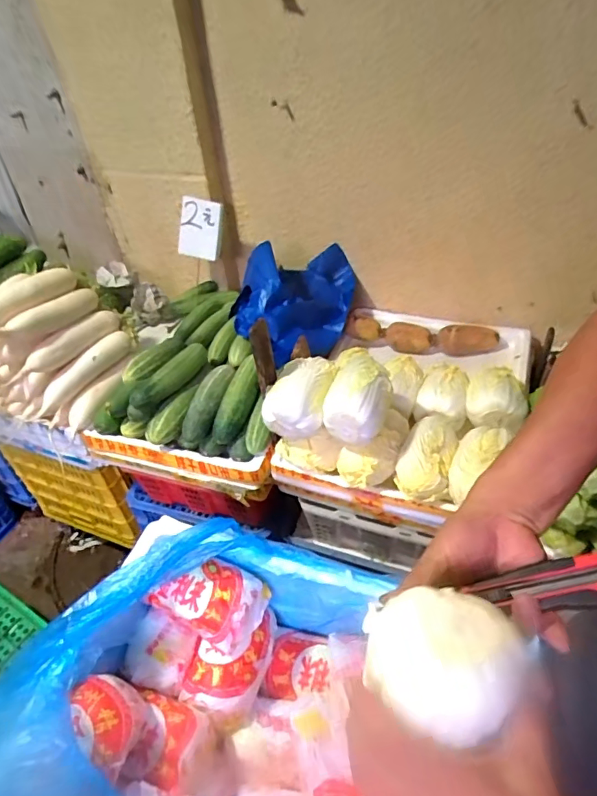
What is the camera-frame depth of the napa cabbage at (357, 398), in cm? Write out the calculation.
Opposite edges: (360, 351), (359, 446)
Physical size across the line of sight ≈ 16.3 cm
Size in the image = √((360 - 359)² + (446 - 351)²) = 95 px
Focal length ≈ 480 px
Depth = focal length × physical size / size in the image = 480 × 16.3 / 95 = 82.4 cm
